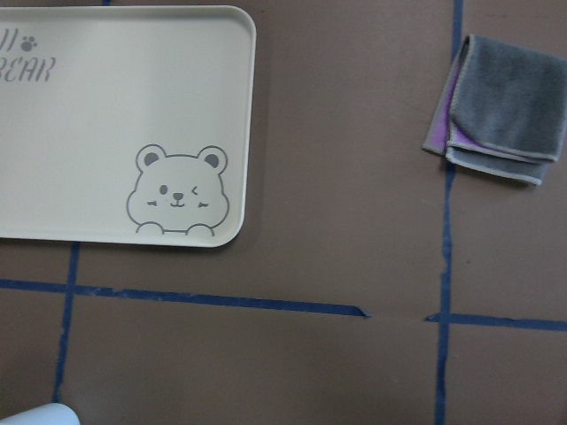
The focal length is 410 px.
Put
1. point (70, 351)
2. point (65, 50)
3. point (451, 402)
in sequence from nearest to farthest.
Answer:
point (451, 402)
point (70, 351)
point (65, 50)

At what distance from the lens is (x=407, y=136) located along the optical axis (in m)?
0.435

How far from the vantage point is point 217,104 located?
45.4cm

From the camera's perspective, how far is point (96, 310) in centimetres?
43.8

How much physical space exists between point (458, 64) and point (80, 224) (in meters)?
0.443

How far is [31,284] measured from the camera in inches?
17.60

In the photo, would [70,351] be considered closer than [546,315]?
No

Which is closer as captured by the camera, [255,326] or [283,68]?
[255,326]

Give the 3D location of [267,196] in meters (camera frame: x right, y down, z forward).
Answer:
(-0.018, -0.016, 0.439)

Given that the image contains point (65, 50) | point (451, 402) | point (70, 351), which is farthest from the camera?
point (65, 50)

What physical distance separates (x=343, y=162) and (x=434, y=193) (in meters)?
0.100

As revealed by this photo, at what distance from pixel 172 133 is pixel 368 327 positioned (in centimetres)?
29.6

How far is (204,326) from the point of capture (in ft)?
1.403

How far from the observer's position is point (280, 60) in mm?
456

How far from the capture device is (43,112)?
46.9 centimetres

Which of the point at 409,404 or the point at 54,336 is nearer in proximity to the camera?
the point at 409,404

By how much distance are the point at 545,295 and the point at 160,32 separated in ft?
1.635

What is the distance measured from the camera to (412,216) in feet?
1.395

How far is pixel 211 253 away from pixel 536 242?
334mm

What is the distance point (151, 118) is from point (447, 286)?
1.195ft

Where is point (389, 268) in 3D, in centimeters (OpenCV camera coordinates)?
(10.8, 5.9, 42.1)

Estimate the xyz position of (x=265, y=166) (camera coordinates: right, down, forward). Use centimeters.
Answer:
(-2.1, -4.9, 44.3)

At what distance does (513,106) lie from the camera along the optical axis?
0.419 meters
